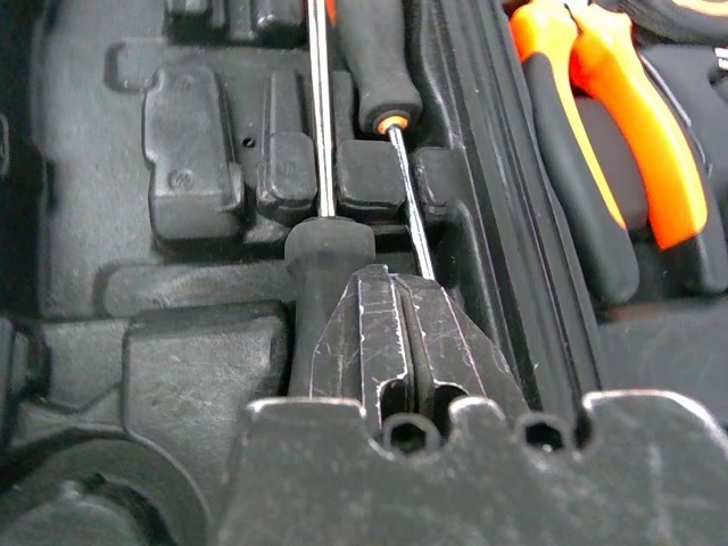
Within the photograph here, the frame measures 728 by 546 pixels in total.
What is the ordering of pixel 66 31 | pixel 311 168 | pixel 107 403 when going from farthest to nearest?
pixel 66 31 > pixel 311 168 > pixel 107 403

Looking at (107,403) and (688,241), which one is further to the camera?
(688,241)

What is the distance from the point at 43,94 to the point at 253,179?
70mm

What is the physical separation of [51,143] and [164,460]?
9.4cm

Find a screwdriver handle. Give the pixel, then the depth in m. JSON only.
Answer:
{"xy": [324, 266], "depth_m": 0.105}

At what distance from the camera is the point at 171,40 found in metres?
0.142

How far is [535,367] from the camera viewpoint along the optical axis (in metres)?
0.106

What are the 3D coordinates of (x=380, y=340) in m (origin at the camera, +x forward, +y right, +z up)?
(0.068, 0.003, -0.011)

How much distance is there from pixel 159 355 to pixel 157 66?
0.095 m

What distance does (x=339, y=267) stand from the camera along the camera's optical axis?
10.5 cm

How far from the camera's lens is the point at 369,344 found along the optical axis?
0.068m

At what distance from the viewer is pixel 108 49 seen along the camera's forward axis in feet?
0.458

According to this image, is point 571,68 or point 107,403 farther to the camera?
point 571,68

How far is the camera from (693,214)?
0.426 ft

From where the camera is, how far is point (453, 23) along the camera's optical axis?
13.7 cm

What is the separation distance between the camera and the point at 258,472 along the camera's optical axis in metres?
0.040

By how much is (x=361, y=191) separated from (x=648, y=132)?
95 millimetres

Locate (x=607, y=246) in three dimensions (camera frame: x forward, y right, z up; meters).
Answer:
(0.118, 0.065, 0.006)
